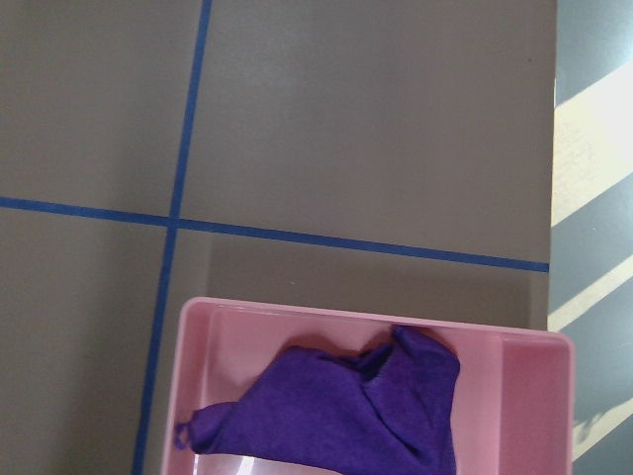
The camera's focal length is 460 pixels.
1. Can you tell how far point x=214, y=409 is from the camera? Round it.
16 in.
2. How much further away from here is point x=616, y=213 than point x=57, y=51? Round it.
36 in.
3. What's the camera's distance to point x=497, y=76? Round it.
20 in.
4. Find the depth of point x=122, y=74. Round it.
19 in.
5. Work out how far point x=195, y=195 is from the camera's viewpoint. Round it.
18 in.
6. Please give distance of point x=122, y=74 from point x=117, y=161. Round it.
4 in.
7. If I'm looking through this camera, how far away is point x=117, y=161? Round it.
18 in.
